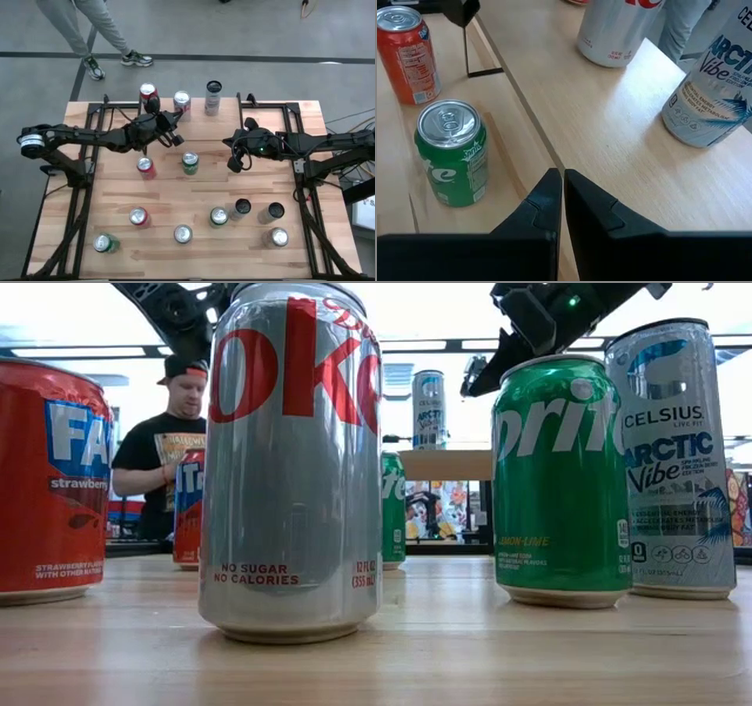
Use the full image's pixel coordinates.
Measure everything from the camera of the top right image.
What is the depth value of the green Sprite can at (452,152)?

8.3 in

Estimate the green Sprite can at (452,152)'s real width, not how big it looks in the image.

2.2 in

